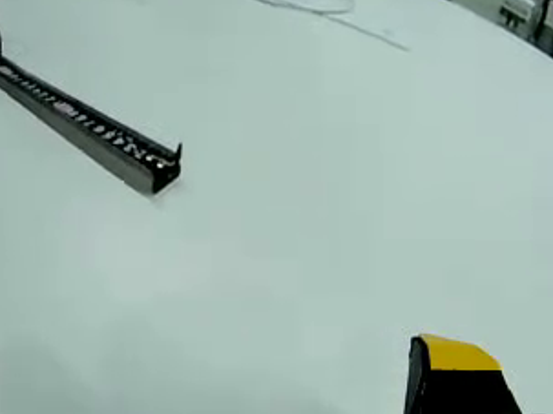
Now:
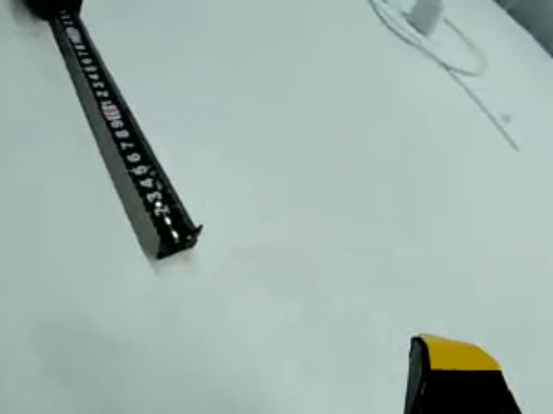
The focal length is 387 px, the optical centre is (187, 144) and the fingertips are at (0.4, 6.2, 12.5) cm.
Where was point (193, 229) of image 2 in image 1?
[173, 155]
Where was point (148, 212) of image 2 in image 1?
[129, 161]
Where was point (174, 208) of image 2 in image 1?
[150, 148]
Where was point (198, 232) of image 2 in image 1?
[178, 157]
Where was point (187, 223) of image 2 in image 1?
[166, 153]
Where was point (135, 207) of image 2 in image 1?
[116, 163]
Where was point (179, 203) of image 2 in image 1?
[152, 142]
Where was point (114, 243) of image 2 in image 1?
[103, 200]
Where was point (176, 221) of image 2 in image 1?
[156, 156]
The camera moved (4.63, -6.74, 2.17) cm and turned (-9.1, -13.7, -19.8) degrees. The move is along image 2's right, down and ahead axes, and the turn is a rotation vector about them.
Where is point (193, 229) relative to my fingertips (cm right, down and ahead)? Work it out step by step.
Match in image 1: (173, 155)
Lens distortion: small
Without the rotation = (173, 155) rotated by (9.1, 13.7, 19.8) degrees = (273, 104)
Parallax in y = 104 - 229 = -125 px
Pixels from centre = 104 - 144 = -40 px
Depth = (focal length · move down - pixels from centre · move ahead) / parallax = (387 · (-6.74) - (-40) · 2.17) / (-125) = (-2608.38 - (-86.8)) / (-125) = -2521.58 / (-125) = 20.2 cm
Right of the camera = (x - centre x) · depth / focal length = (193 - 187) · 20.2 / 387 = 0.3 cm
Down from the camera = (y - centre y) · depth / focal length = (229 - 144) · 20.2 / 387 = 4.4 cm
From the fingertips = (right, down, depth) - fingertips = (0.3, 4.4, 20.2) - (0.4, 6.2, 12.5) = (-0.1, -1.8, 7.7) cm
Between the fingers? no
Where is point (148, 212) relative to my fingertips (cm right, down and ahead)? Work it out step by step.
Match in image 1: (129, 161)
Lens distortion: small
Without the rotation = (129, 161) rotated by (9.1, 13.7, 19.8) degrees = (229, 96)
Parallax in y = 96 - 212 = -116 px
Pixels from centre = 96 - 144 = -48 px
Depth = (focal length · move down - pixels from centre · move ahead) / parallax = (387 · (-6.74) - (-48) · 2.17) / (-116) = (-2608.38 - (-104.16)) / (-116) = -2504.22 / (-116) = 21.6 cm
Right of the camera = (x - centre x) · depth / focal length = (148 - 187) · 21.6 / 387 = -2.2 cm
Down from the camera = (y - centre y) · depth / focal length = (212 - 144) · 21.6 / 387 = 3.8 cm
From the fingertips = (right, down, depth) - fingertips = (-2.2, 3.8, 21.6) - (0.4, 6.2, 12.5) = (-2.6, -2.4, 9.1) cm
Between the fingers? no
